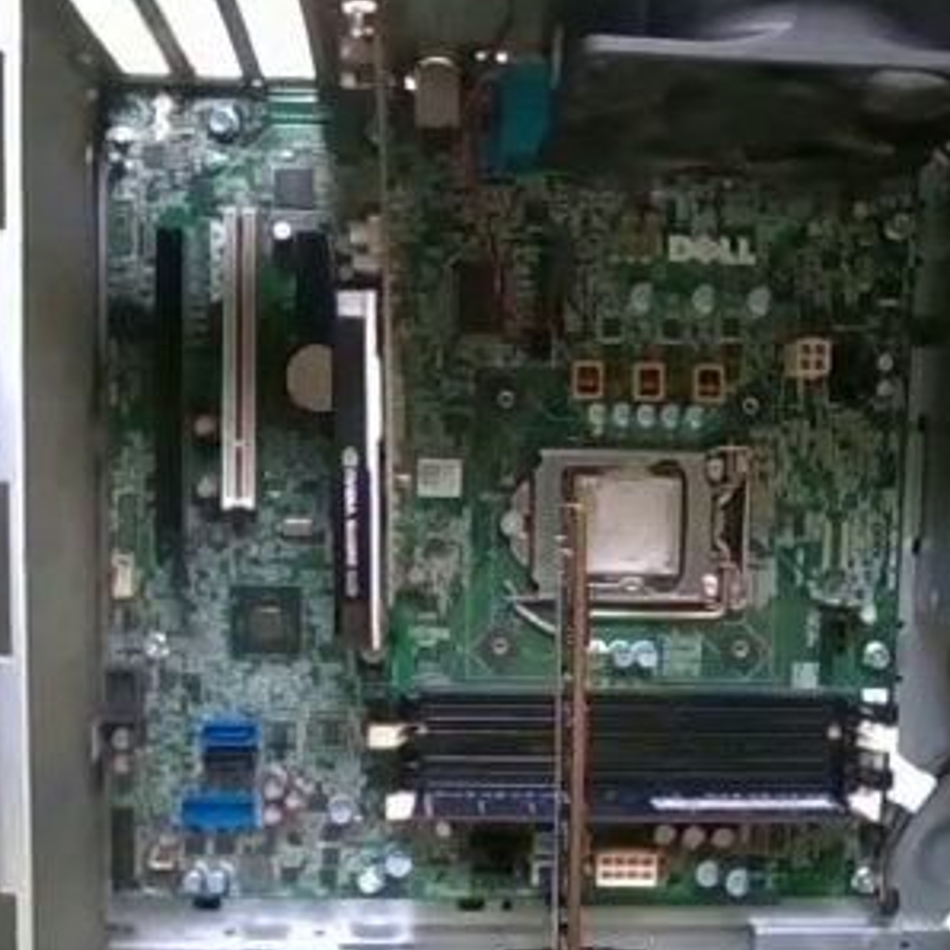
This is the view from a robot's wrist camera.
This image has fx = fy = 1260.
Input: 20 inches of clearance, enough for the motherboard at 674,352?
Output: Yes
